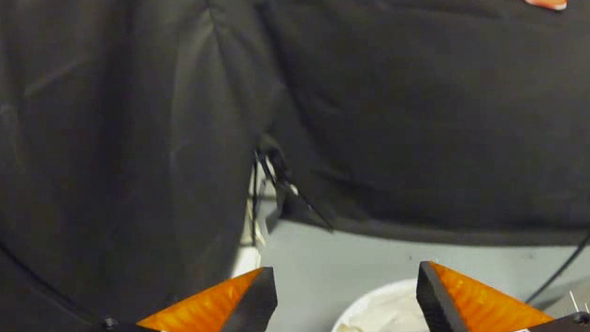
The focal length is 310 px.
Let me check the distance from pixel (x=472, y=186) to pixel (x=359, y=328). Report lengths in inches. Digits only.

29.2

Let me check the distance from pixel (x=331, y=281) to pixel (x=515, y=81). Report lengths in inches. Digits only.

41.2

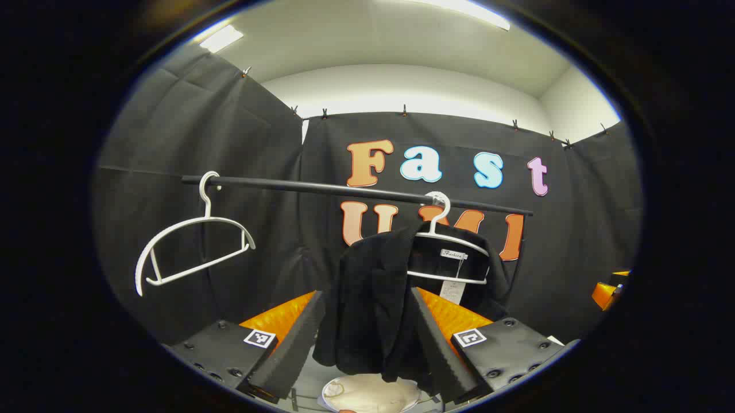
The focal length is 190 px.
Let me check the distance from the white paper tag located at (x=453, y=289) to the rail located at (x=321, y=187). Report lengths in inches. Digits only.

13.0

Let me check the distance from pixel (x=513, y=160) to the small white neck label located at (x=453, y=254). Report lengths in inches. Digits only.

40.6

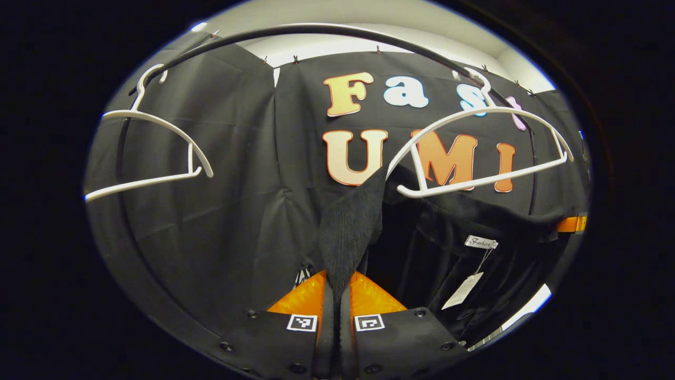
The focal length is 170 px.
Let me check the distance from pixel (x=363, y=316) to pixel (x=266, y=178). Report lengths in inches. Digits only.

37.0

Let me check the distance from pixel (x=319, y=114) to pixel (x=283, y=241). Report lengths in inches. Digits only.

35.7

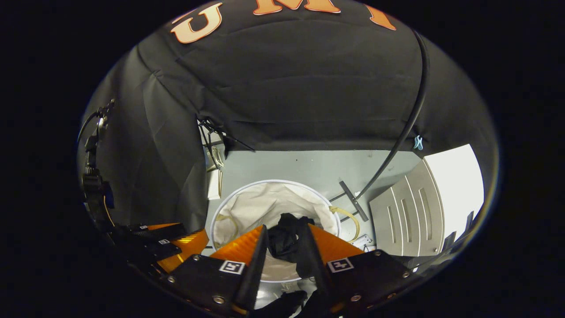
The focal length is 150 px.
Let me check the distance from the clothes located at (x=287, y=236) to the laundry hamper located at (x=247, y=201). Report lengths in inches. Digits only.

10.3

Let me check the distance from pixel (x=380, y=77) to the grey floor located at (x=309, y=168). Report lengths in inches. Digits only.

31.7

